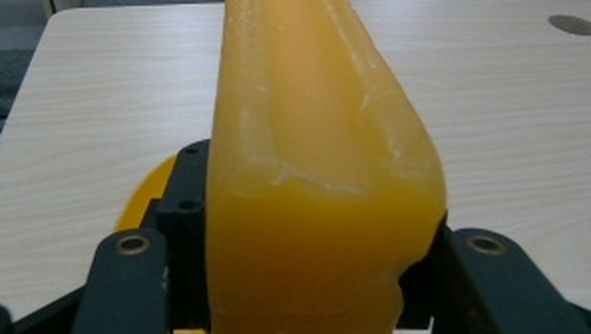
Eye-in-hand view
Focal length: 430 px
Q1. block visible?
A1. yes

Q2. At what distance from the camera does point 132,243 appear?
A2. about 7.2 centimeters

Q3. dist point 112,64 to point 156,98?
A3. about 6.7 centimeters

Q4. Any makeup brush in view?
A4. no

